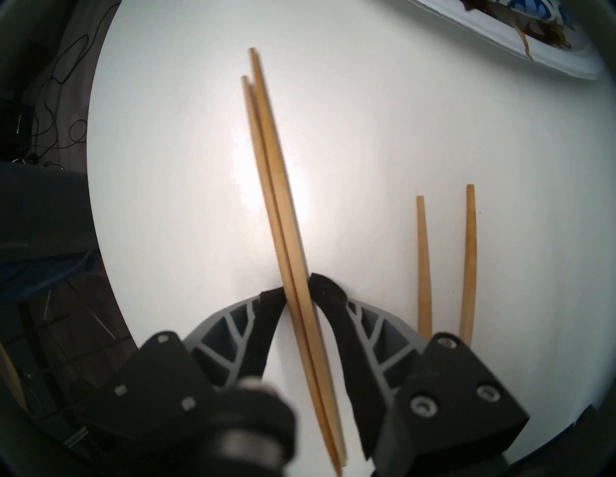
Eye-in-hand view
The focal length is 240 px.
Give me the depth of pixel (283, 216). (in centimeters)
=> 11.2 cm
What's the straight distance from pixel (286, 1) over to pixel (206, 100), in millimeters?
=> 71 mm
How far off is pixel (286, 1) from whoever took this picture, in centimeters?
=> 10.7 cm
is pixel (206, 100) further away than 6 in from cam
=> no
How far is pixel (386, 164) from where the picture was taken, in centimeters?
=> 10.7 cm
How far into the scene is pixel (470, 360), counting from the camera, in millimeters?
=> 60 mm
